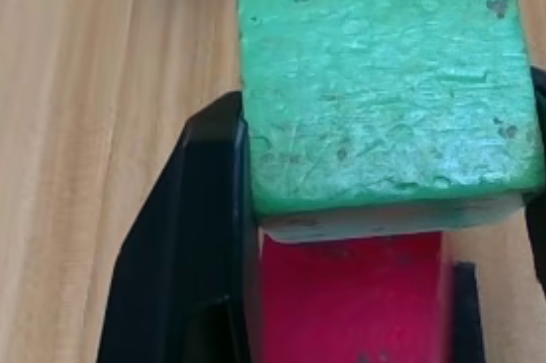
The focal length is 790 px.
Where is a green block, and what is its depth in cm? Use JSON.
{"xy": [384, 48], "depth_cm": 10.7}
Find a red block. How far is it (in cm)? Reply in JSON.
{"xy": [356, 312], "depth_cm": 15.8}
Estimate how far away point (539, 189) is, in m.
0.102
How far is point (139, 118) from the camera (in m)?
0.244
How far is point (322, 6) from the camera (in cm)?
11.0
